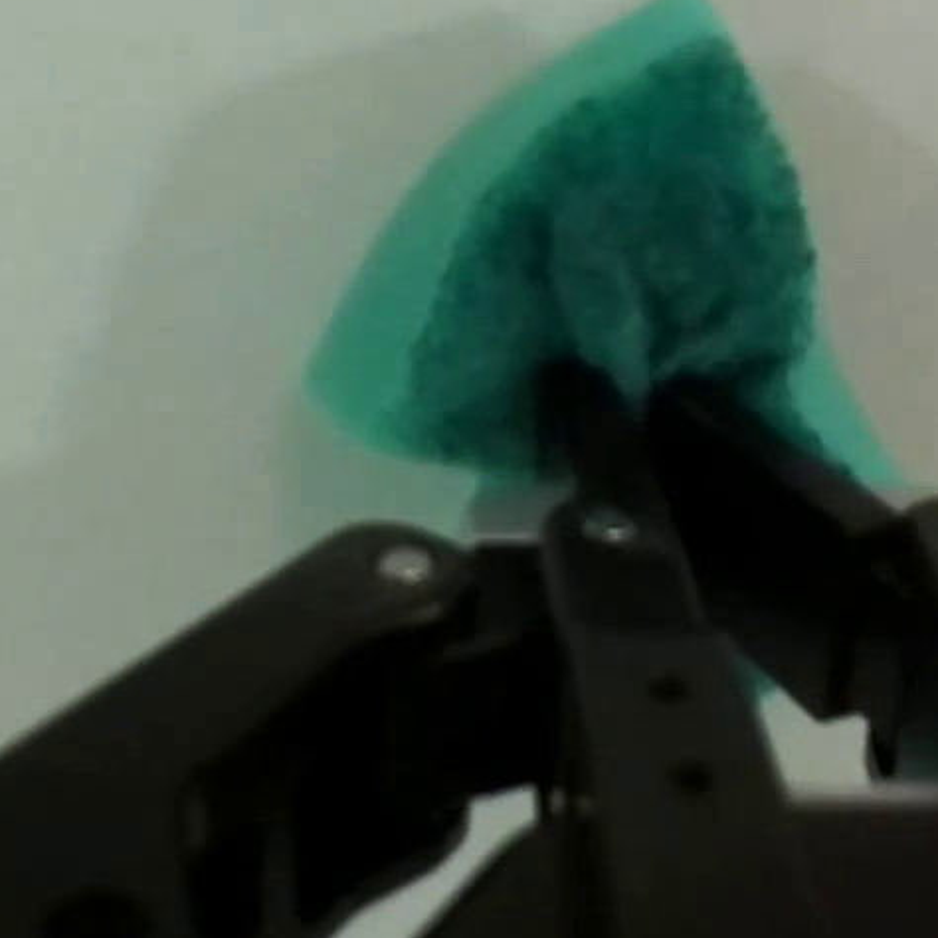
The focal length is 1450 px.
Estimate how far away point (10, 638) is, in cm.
18.4
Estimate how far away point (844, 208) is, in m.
0.180
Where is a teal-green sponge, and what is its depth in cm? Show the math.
Location: (640, 220)
Endpoints: (309, 393), (812, 229)
Size in pixels = sqrt((812 - 309)^2 + (393 - 229)^2) = 529 px
Actual size: about 6.2 cm
Depth = focal length * actual size / size in pixels = 1450 * 6.2 / 529 = 17.0 cm
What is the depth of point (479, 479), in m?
0.183
